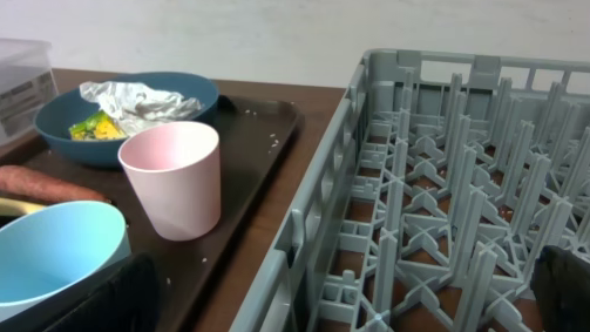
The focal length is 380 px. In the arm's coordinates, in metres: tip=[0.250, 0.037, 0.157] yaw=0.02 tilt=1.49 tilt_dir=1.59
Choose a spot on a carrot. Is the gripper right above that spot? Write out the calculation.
Carrot: at (15, 180)
Going straight down, the gripper lands: below the picture
Gap right in the picture ≈ -0.313 m
Gap up in the picture ≈ 0.230 m
Picture right, in the arm's axes = (cos(yaw), sin(yaw)) = (cos(0.02), sin(0.02)) = (1.000, 0.020)
Picture up, in the arm's axes = (-sin(yaw), cos(yaw)) = (-0.020, 1.000)
Move = gap right × picture right + gap up × picture up = -0.313 × (1.000, 0.020) + 0.230 × (-0.020, 1.000) = (-0.318, 0.224) m
New position = tip + move = (0.250, 0.037) + (-0.318, 0.224) = (-0.068, 0.261) m
Distance to move = √((-0.318)² + 0.224²) = 0.389 m
Lined up (within 0.02 m)? 0.389 ≥ 0.02, so no
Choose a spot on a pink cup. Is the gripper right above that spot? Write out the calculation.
Pink cup: at (169, 156)
Going straight down, the gripper lands: below the picture
Gap right in the picture ≈ -0.153 m
Gap up in the picture ≈ 0.221 m
Picture right, in the arm's axes = (cos(yaw), sin(yaw)) = (cos(0.02), sin(0.02)) = (1.000, 0.020)
Picture up, in the arm's axes = (-sin(yaw), cos(yaw)) = (-0.020, 1.000)
Move = gap right × picture right + gap up × picture up = -0.153 × (1.000, 0.020) + 0.221 × (-0.020, 1.000) = (-0.157, 0.218) m
New position = tip + move = (0.250, 0.037) + (-0.157, 0.218) = (0.093, 0.255) m
Distance to move = √((-0.157)² + 0.218²) = 0.269 m
Lined up (within 0.02 m)? 0.269 ≥ 0.02, so no
